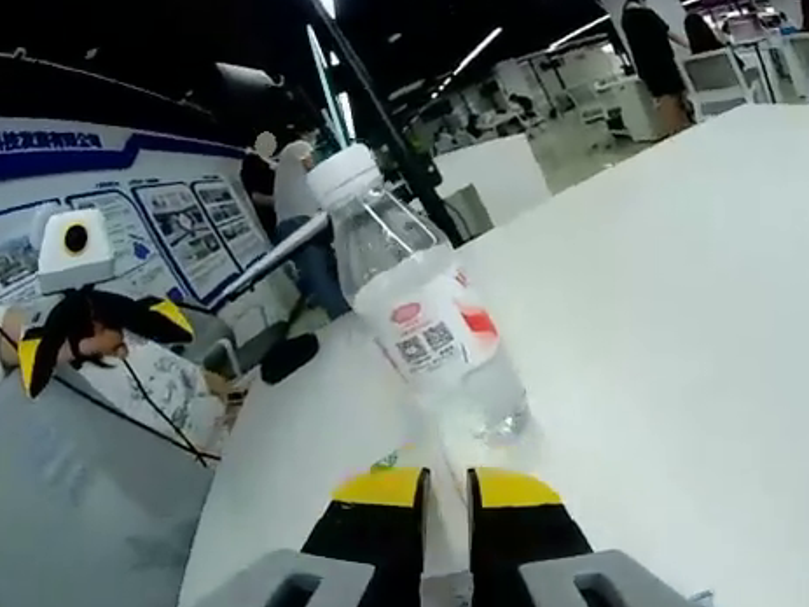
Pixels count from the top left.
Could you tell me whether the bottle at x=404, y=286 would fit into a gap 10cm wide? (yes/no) Yes
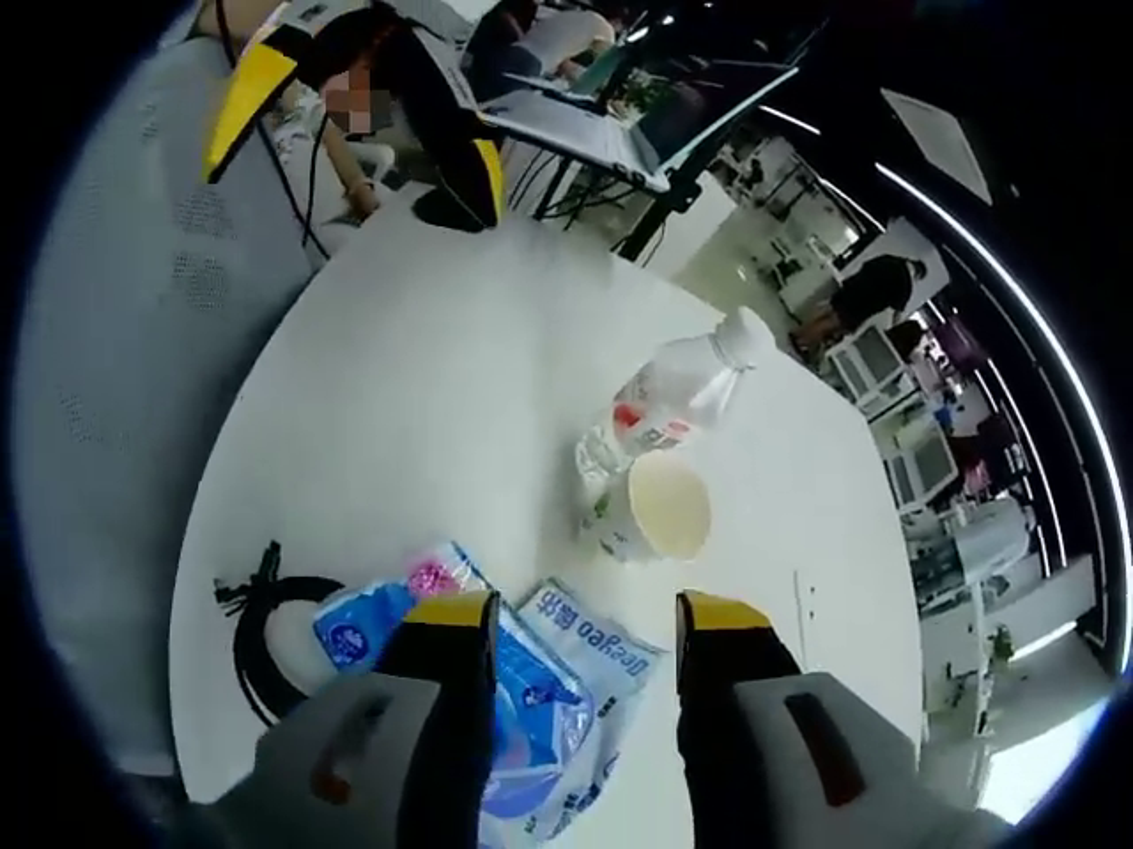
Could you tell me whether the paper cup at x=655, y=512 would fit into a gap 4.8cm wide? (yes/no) No
